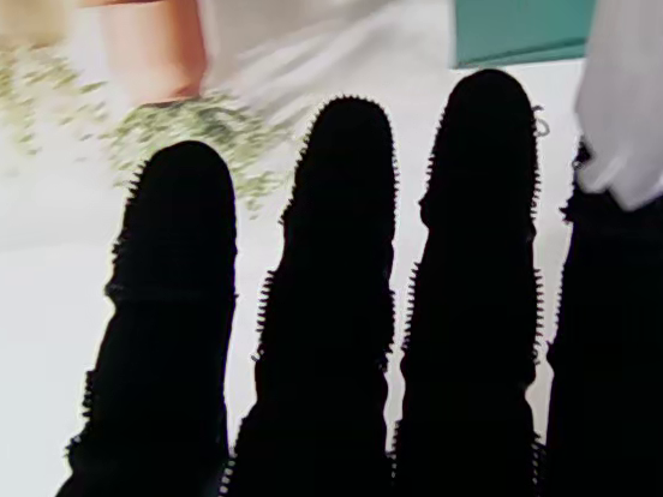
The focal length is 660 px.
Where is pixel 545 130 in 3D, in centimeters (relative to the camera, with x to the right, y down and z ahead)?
(22.3, -12.3, 64.9)

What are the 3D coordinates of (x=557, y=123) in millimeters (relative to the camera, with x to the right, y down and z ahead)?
(236, -131, 648)

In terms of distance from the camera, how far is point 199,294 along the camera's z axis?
110 millimetres

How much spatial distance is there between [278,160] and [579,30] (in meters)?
0.40

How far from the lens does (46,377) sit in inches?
26.41

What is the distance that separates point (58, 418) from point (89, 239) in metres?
0.17

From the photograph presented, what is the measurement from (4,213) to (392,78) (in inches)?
14.41

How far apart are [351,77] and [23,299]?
358 millimetres

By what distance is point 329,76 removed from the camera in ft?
2.01

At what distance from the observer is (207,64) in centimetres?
60.3

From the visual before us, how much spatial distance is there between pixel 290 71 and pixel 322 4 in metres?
0.07

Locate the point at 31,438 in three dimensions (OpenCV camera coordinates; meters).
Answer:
(-0.270, 0.174, 0.682)

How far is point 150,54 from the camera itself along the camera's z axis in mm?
597

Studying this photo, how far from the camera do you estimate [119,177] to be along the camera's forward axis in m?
0.63

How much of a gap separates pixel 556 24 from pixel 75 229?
0.49 metres

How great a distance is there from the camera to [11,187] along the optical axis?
0.63 m

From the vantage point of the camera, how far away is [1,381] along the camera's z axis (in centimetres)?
66.8

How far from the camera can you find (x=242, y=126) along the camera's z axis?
2.048ft
